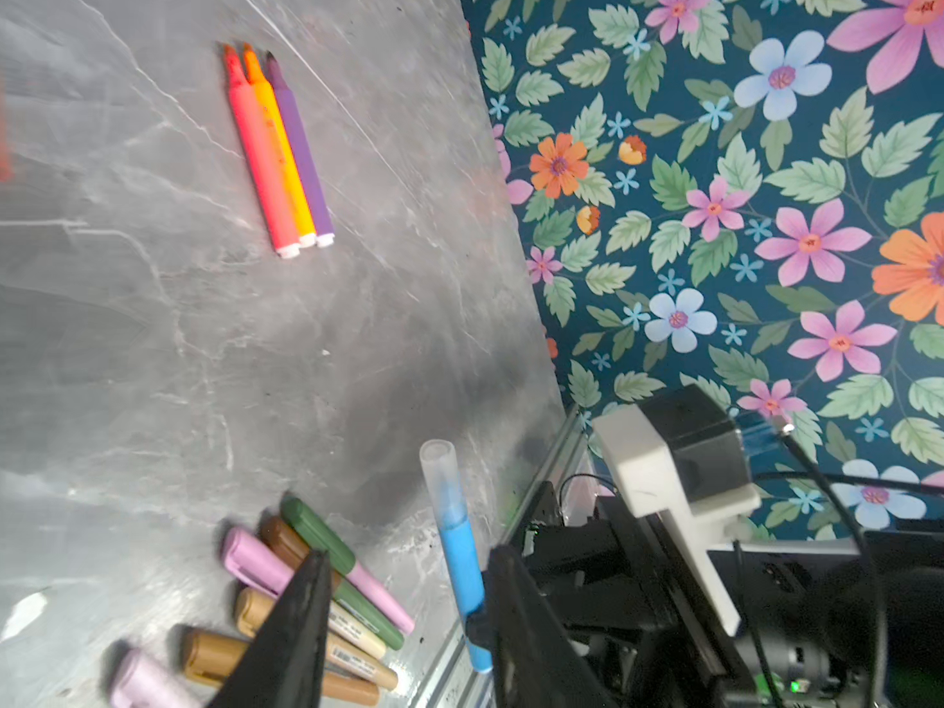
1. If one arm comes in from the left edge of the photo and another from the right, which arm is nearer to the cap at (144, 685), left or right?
Left
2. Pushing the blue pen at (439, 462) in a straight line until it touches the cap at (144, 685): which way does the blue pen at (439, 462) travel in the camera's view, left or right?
Left
